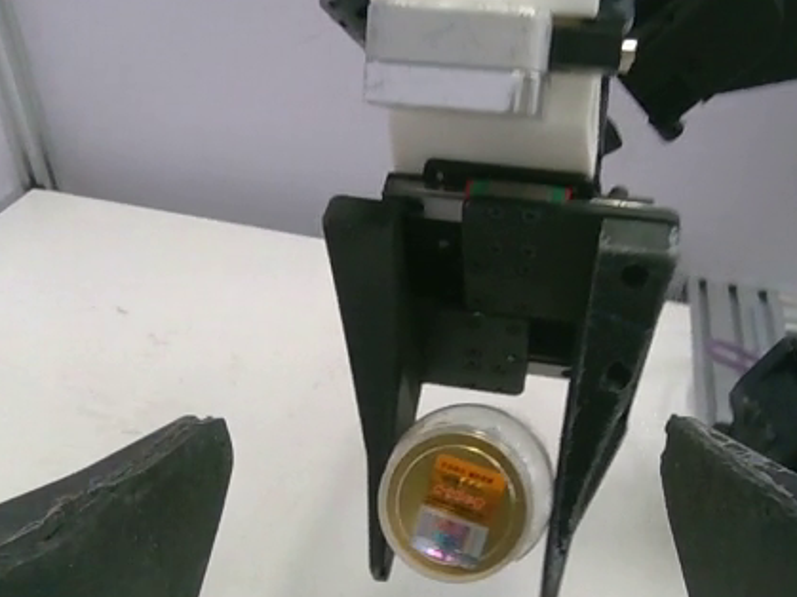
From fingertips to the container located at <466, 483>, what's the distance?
0.044m

